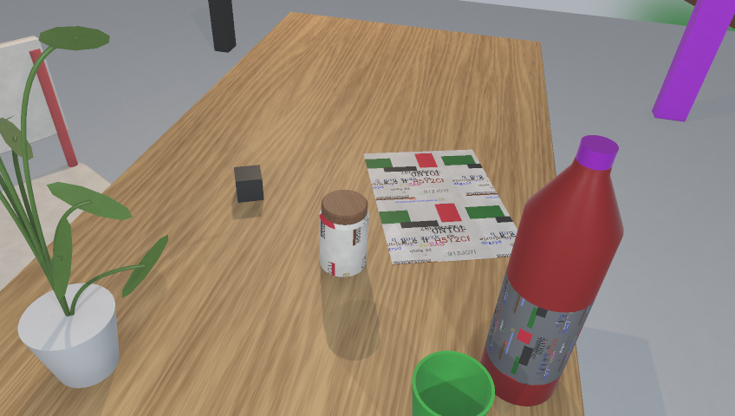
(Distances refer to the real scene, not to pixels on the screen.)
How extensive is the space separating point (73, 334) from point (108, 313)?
3.8cm

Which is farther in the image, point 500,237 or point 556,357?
point 500,237

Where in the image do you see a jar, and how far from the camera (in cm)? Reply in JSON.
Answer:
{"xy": [343, 232], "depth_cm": 68.8}

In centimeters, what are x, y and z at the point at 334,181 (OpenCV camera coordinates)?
(-5.6, -4.5, 92.5)

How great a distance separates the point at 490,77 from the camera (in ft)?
4.26

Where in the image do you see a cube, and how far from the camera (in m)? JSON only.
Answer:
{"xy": [249, 183], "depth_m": 0.847}

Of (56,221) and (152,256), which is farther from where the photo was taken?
(56,221)

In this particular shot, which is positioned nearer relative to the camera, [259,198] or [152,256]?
[152,256]

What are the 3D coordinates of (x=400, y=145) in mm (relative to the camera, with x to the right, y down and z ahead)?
(64, -120, 1030)

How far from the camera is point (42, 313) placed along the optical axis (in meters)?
0.57

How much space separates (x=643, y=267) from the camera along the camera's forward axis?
208.5cm

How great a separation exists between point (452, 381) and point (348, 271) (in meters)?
0.24

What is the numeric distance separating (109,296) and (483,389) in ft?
1.32

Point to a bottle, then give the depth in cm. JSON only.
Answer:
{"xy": [554, 276], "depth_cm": 48.2}

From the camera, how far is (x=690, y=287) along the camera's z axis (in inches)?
79.14

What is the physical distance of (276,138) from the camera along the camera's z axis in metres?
1.03

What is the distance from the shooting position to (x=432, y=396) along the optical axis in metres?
0.55

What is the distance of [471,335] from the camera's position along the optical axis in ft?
2.21

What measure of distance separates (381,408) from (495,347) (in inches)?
5.53

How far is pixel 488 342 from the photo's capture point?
602mm
